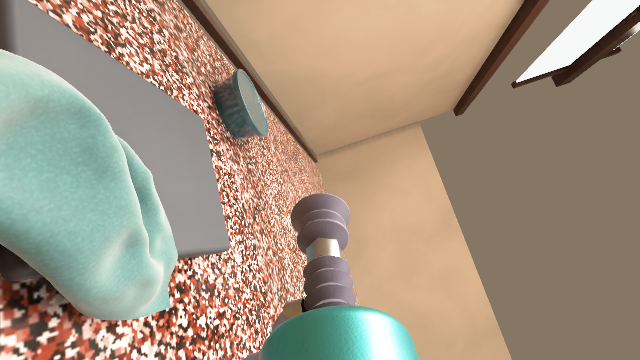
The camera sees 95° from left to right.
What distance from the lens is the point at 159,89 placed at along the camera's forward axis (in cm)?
31.1

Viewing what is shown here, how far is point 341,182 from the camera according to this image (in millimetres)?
2036

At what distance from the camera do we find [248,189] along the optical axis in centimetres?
51.2

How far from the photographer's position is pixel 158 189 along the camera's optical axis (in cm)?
25.8

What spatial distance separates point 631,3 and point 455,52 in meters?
0.780

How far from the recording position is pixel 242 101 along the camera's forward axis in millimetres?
472

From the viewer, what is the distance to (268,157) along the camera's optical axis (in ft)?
2.322

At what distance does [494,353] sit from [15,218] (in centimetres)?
218.2

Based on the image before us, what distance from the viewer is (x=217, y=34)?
2.035 ft

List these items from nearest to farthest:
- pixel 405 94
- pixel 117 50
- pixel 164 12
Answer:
pixel 117 50 < pixel 164 12 < pixel 405 94

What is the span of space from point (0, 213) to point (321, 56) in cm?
102.4

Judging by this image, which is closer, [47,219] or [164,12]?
[47,219]

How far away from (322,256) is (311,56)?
3.373 ft

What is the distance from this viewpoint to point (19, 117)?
0.422ft

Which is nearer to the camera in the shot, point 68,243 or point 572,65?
point 68,243

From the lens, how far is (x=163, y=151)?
28.3 centimetres

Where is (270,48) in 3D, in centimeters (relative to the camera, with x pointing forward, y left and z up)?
(92.3, 15.5, 41.1)

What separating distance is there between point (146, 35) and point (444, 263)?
75.11 inches

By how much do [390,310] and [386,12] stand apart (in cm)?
163.9

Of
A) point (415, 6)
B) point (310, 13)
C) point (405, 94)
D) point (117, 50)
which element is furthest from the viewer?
point (405, 94)

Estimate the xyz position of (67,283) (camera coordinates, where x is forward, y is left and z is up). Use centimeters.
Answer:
(15.1, 12.9, -5.3)

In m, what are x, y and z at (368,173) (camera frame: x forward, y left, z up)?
(2.014, -0.331, 0.044)

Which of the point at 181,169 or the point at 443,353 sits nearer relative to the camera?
the point at 181,169
